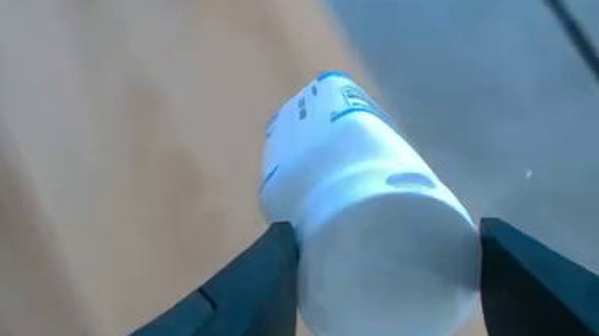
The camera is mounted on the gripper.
am i right that the point at (367, 264) is further from camera than the point at (495, 104)
Format: JSON
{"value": false}
Judging from the image, how far is the point at (372, 156) from the point at (367, 264) (cm)? Format: JSON
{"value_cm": 2.4}
Which one is more in the foreground, the point at (452, 72) or the point at (63, 56)? Format: JSON
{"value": "point at (63, 56)"}
The point at (372, 156) is less than 20 cm from camera, true? Format: JSON
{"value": true}
how far apart the point at (452, 72) and the point at (23, 252)
(in cm) Format: JSON
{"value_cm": 146.1}
